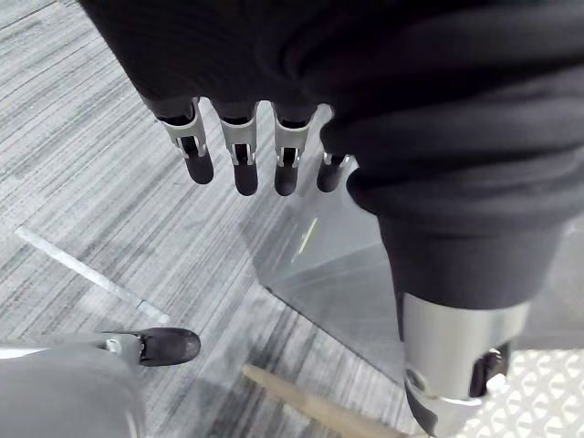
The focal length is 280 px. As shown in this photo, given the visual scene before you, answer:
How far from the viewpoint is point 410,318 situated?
0.088 metres

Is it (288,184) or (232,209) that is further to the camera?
(232,209)

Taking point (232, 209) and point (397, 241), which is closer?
point (397, 241)

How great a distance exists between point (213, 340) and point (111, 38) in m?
0.569

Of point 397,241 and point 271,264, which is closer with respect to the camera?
point 397,241

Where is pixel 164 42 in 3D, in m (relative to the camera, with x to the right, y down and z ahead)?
(-0.031, -0.043, 0.064)

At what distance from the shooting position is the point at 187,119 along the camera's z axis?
127 mm

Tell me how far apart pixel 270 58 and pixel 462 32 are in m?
0.040

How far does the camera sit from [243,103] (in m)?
0.121

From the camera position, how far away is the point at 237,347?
1.851 ft

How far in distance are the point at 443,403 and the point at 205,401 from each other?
21.31 inches

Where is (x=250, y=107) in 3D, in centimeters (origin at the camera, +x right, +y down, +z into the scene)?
(-2.3, -5.6, 12.7)

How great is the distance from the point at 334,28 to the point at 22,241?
64.4 cm

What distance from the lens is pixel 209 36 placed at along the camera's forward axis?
0.198 feet

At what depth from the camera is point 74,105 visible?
569mm

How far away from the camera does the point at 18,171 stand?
0.497m

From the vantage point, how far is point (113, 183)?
1.828ft

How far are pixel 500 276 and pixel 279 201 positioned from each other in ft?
2.129

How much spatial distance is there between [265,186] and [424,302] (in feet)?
2.109

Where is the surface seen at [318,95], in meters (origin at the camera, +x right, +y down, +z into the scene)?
(0.004, -0.031, 0.065)

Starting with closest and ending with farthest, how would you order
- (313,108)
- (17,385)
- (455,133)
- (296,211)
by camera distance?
(455,133), (313,108), (17,385), (296,211)

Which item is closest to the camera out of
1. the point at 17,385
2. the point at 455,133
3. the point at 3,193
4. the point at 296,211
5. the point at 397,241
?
the point at 455,133

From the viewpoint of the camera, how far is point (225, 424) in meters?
0.518
